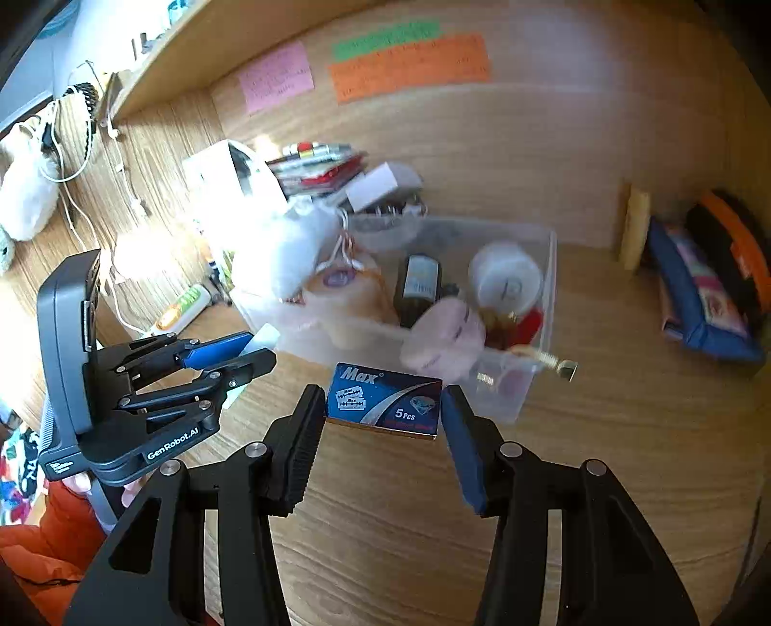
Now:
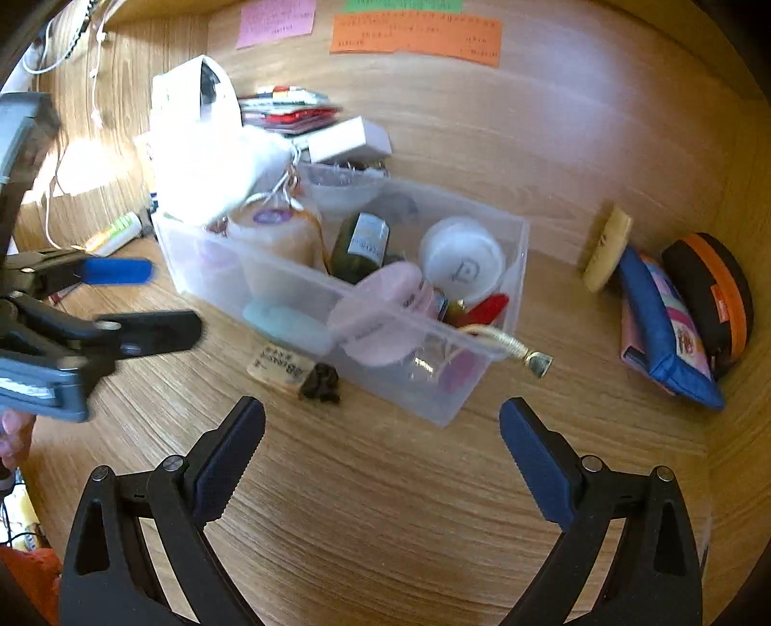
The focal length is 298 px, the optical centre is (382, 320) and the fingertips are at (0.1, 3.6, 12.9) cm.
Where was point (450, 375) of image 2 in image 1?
[507, 383]
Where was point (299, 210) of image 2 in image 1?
[361, 269]
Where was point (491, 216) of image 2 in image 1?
[522, 236]
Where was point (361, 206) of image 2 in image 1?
[408, 242]
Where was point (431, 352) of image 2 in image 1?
[489, 368]
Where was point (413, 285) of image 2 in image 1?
[459, 318]
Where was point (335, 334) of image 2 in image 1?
[408, 367]
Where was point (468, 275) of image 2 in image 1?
[513, 292]
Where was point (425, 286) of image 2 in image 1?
[470, 317]
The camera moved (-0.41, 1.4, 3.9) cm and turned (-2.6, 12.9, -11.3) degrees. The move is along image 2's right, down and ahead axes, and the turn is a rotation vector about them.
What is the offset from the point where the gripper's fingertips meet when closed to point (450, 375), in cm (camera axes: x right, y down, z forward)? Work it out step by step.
Match in image 1: (507, 383)
Lens distortion: too large to triangulate
Depth by eye: about 12.7 cm
Right of the camera = (x - centre x) * depth / focal length = (450 - 382) * 12.7 / 298 = 2.9 cm
Down from the camera = (y - centre y) * depth / focal length = (375 - 320) * 12.7 / 298 = 2.3 cm
Offset = (right, down, depth) - fingertips = (2.9, 2.3, 12.7) - (0.1, 3.6, 12.9) = (2.8, -1.3, -0.2) cm
If I closed now, would that point be between the fingertips? maybe
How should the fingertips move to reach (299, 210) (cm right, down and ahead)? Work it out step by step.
Match in image 1: (361, 269)
Lens distortion: too large to triangulate
Depth by eye: about 18.4 cm
Right of the camera: about -5.5 cm
Down from the camera: about -7.3 cm
Offset = (right, down, depth) - fingertips = (-5.5, -7.3, 18.4) - (0.1, 3.6, 12.9) = (-5.6, -10.9, 5.5) cm
If I closed now, would that point be between the fingertips? no
